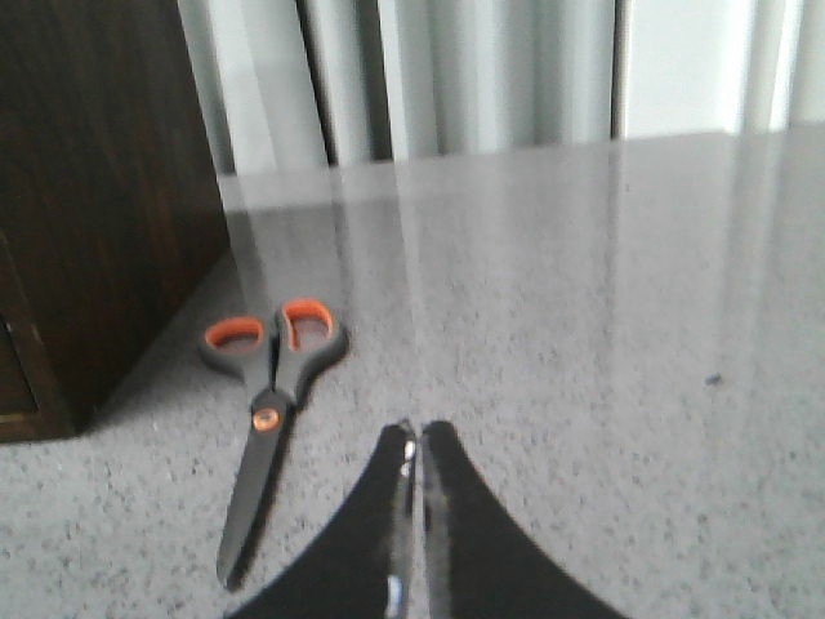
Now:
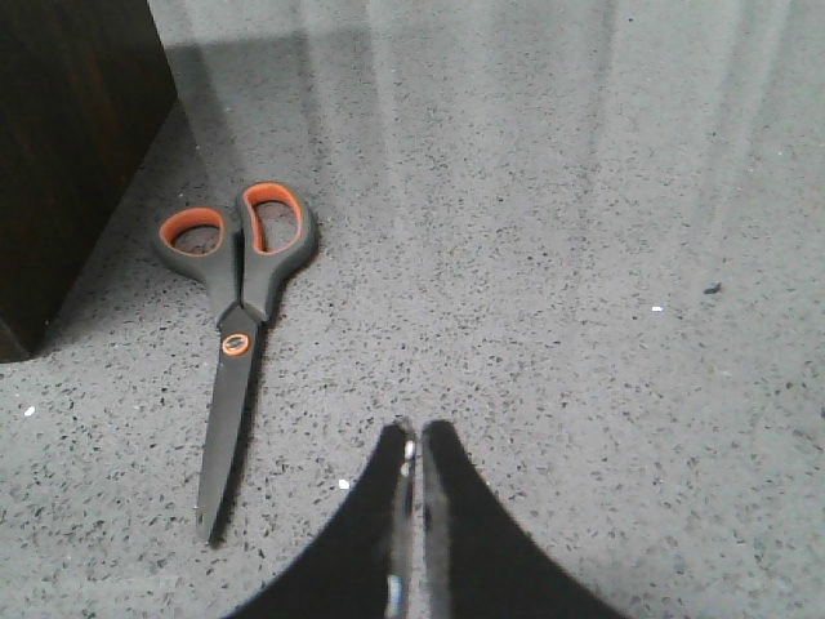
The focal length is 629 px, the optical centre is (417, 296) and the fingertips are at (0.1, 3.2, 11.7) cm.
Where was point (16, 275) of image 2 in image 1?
[77, 358]
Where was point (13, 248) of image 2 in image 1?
[80, 334]
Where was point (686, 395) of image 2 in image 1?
[693, 464]
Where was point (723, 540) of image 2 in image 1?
[738, 587]
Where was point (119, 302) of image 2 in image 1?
[162, 393]
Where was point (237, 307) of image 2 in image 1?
[270, 392]
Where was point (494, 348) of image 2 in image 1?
[507, 427]
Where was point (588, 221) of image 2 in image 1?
[594, 329]
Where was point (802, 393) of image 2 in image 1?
[807, 462]
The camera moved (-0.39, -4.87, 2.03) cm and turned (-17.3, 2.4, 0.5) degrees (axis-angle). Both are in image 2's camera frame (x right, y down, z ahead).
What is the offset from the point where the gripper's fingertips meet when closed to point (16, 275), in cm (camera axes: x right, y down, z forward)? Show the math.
Match in image 1: (77, 358)
Lens distortion: small
With the camera's turn undone = (77, 358) rotated by (17.3, -2.4, -0.5) degrees = (36, 168)
Disparity in y = 168 − 275 = -107 px
Pixels from centre = 168 − 296 = -128 px
Depth = (focal length × move down − pixels from centre × move ahead) ÷ disparity = (629 × (-4.87) − (-128) × 2.03) ÷ (-107) = (-3063.23 − (-259.84)) ÷ (-107) = -2803.39 ÷ (-107) = 26.2 cm
Right of the camera ≈ -16.5 cm
Down from the camera ≈ -0.9 cm
From the fingertips = (right, down, depth) − fingertips = (-16.5, -0.9, 26.2) − (0.1, 3.2, 11.7) = (-16.6, -4.1, 14.5) cm
Between the fingers? no
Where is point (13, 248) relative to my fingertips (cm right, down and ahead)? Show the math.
Match in image 1: (80, 334)
Lens distortion: small
With the camera's turn undone = (80, 334) rotated by (17.3, -2.4, -0.5) degrees = (35, 143)
Disparity in y = 143 − 248 = -105 px
Pixels from centre = 143 − 296 = -153 px
Depth = (focal length × move down − pixels from centre × move ahead) ÷ disparity = (629 × (-4.87) − (-153) × 2.03) ÷ (-105) = (-3063.23 − (-310.59)) ÷ (-105) = -2752.64 ÷ (-105) = 26.2 cm
Right of the camera ≈ -16.6 cm
Down from the camera ≈ -2.0 cm
From the fingertips = (right, down, depth) − fingertips = (-16.6, -2.0, 26.2) − (0.1, 3.2, 11.7) = (-16.7, -5.2, 14.5) cm
Between the fingers? no
